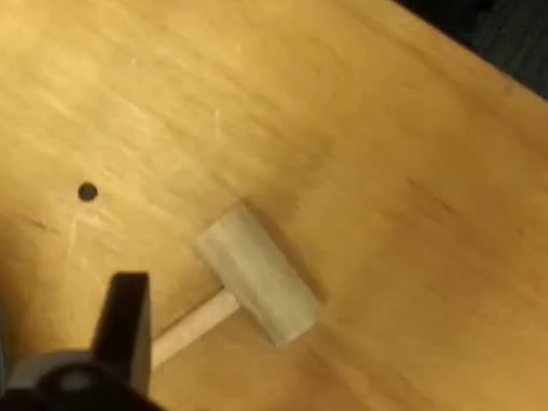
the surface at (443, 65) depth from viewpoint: 37 cm
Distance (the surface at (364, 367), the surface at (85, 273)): 14 cm
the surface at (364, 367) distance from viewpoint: 37 cm
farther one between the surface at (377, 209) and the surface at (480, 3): The surface at (480, 3)
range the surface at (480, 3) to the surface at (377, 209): 82 cm
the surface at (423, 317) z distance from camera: 38 cm
